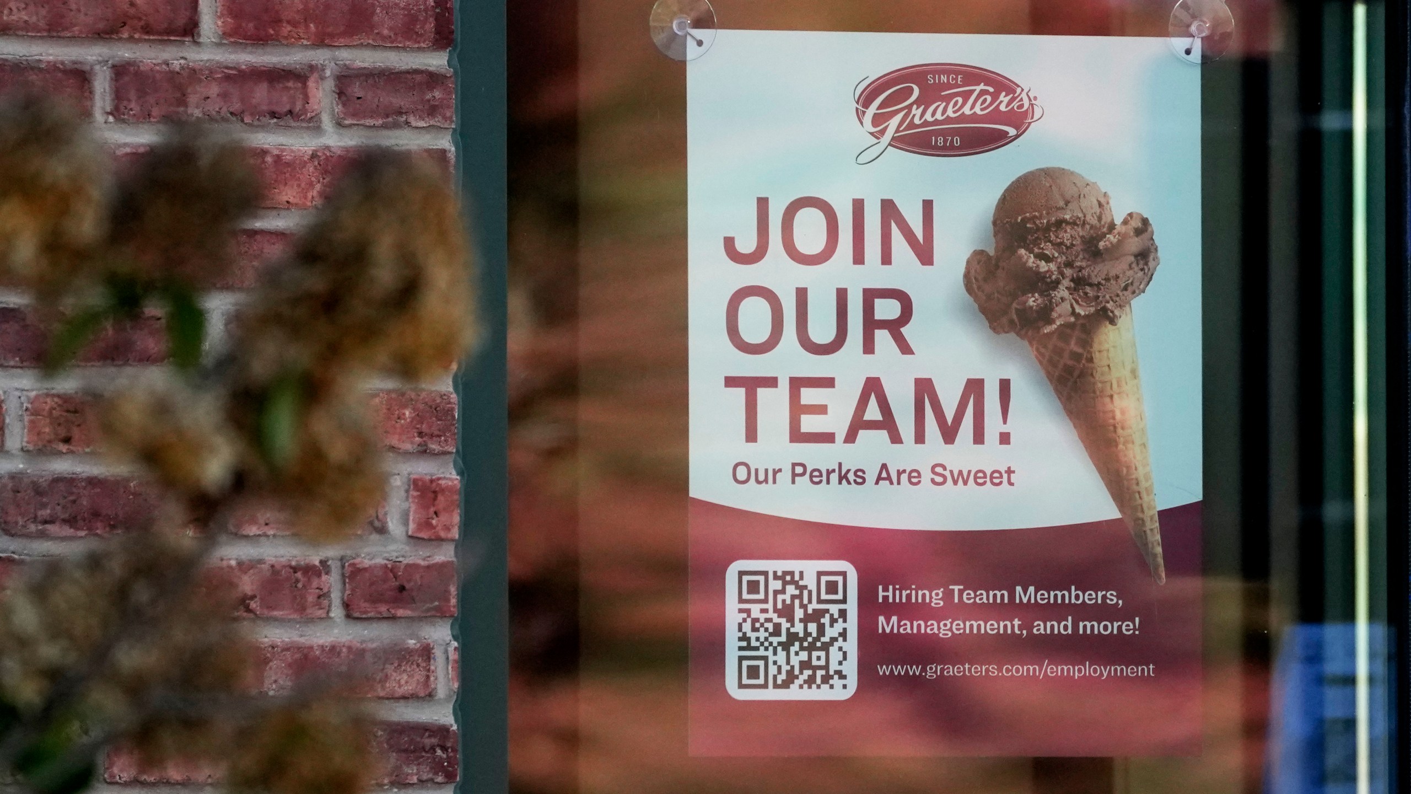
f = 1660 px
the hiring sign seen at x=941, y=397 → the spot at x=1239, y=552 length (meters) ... 0.30
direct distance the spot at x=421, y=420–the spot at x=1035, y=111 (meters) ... 0.58
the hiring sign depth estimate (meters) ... 1.41
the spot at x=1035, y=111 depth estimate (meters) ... 1.41
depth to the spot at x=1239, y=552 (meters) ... 1.44
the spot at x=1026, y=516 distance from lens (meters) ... 1.41
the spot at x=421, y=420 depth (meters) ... 1.27
